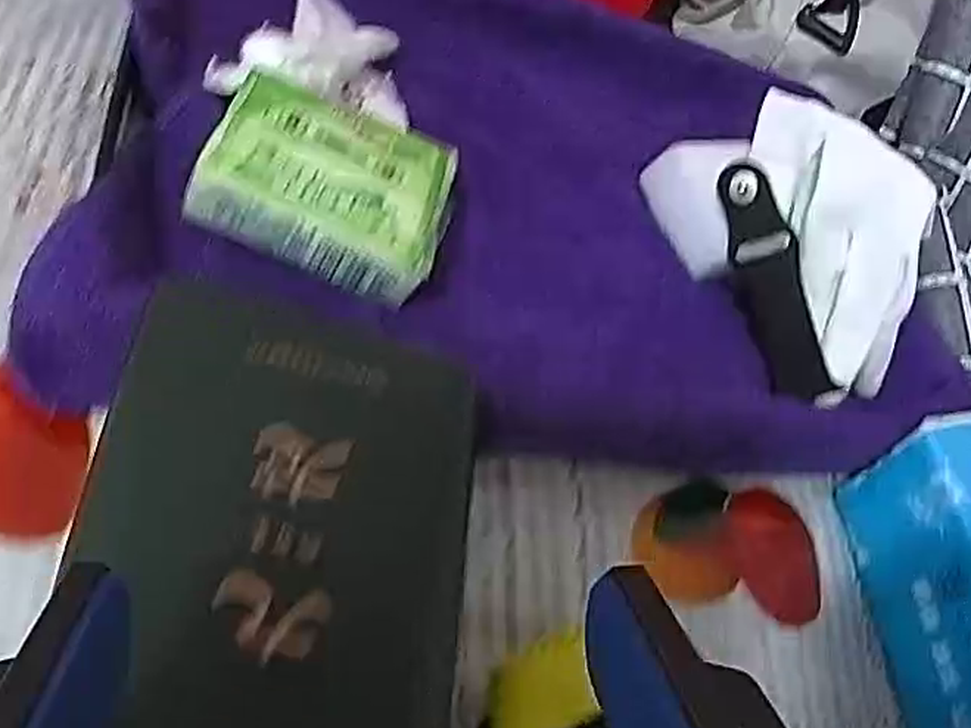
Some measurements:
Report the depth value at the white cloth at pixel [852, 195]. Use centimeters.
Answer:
roughly 30.8 cm
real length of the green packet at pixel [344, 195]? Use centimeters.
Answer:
roughly 7.5 cm
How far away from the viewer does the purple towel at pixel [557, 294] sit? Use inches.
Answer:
roughly 12.2 in
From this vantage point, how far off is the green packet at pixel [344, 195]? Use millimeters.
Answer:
roughly 261 mm
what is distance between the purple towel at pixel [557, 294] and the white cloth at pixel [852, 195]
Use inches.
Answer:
roughly 5.0 in
